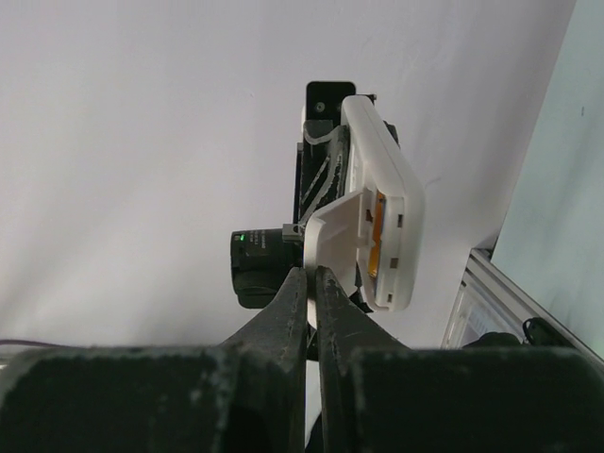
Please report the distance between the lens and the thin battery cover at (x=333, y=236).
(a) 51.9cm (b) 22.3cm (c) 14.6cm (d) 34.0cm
c
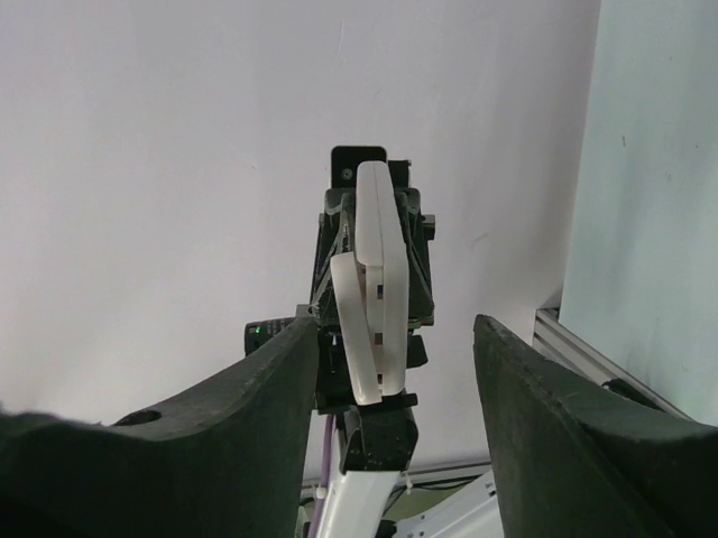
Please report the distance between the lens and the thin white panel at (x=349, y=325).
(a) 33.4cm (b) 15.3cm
b
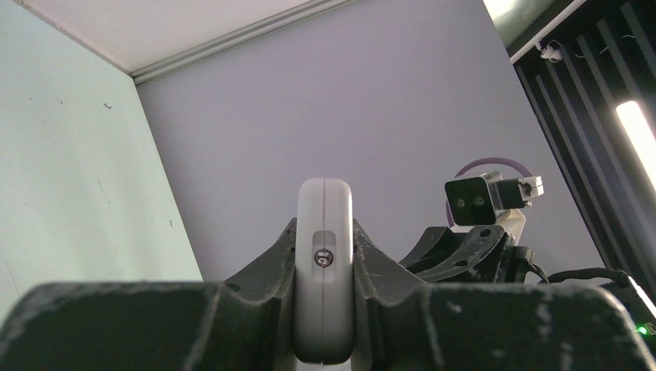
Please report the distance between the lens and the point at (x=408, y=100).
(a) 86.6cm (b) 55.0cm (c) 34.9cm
a
